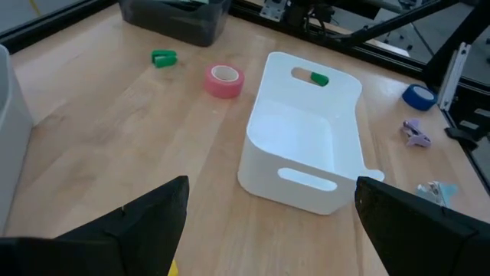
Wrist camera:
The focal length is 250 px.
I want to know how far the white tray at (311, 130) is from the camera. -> About 377 millimeters.
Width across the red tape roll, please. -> About 59 millimeters.
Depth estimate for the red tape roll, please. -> About 395 millimeters.
